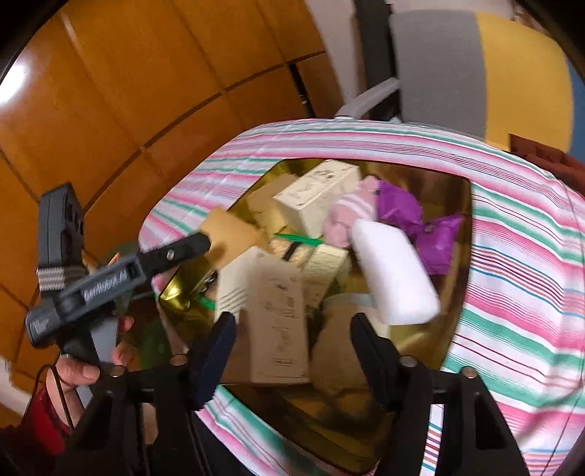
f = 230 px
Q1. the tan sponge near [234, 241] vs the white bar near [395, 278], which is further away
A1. the tan sponge

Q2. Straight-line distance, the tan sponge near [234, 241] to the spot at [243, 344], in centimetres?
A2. 11.1 cm

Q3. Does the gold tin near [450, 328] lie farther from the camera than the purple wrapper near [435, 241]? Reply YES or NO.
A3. NO

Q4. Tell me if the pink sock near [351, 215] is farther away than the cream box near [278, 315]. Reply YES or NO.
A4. YES

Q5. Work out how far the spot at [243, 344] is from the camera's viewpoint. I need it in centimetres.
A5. 12.3 cm

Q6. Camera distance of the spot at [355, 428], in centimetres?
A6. 13.0 cm

